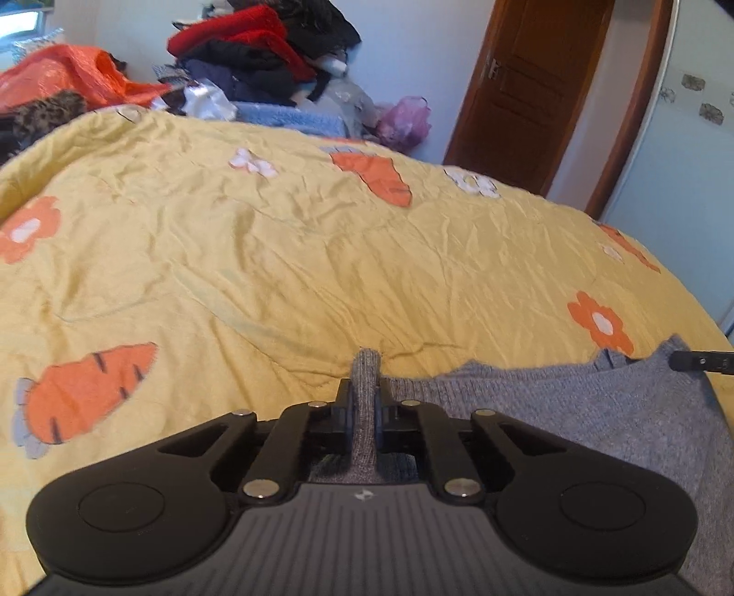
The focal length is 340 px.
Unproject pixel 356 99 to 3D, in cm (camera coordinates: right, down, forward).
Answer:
(-3.0, -102.8, 149.0)

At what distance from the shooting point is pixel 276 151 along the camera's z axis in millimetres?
388

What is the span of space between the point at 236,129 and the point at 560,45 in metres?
2.38

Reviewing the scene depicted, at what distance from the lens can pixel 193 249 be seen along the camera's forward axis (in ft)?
0.70

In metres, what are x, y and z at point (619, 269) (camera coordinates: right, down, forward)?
(0.402, -0.057, 0.427)

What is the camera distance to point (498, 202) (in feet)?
1.48

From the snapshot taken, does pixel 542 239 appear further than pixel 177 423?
Yes

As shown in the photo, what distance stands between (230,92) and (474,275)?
126.2 cm

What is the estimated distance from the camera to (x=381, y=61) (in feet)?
5.55

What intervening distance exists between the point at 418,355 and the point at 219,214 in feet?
0.60

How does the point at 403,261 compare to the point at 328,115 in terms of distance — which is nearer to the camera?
the point at 403,261

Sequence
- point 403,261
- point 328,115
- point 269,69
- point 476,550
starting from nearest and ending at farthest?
1. point 476,550
2. point 403,261
3. point 328,115
4. point 269,69

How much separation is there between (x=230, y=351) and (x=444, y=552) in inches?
5.83

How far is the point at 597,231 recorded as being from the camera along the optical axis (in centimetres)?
54.8

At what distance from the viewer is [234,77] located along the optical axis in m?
1.06

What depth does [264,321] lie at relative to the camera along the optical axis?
0.615 ft

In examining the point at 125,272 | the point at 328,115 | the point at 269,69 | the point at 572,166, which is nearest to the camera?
the point at 125,272

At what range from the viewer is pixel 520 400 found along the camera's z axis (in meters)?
0.17

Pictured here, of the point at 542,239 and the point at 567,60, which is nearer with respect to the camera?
the point at 542,239

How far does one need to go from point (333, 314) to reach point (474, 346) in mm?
96

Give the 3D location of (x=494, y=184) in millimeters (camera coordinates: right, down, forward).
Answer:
(226, -209, 533)

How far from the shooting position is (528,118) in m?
1.87

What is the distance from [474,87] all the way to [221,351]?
2.27 metres
